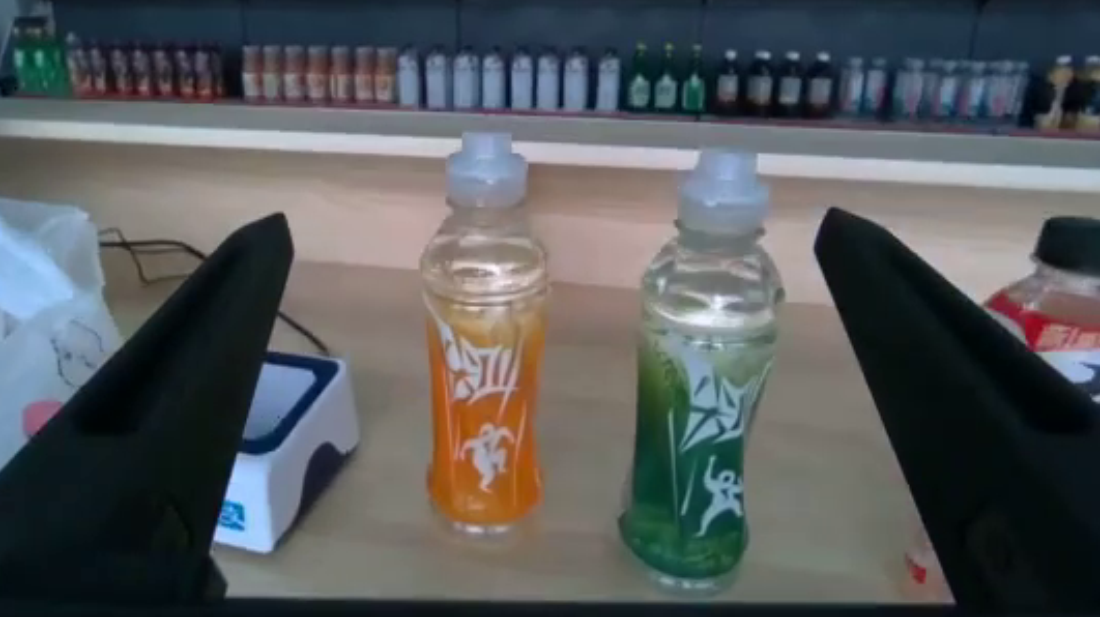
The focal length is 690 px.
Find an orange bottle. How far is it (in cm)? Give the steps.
Pixel: (483, 365)
Edge pixels: (427, 333), (543, 333)
Size in pixels = 543 - 427 = 116 px
Actual size: about 5.8 cm
Distance from the camera = focal length * actual size / size in pixels = 690 * 5.8 / 116 = 34.5 cm
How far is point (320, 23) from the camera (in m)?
2.454
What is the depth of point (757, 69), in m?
2.116
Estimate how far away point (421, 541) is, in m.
0.395
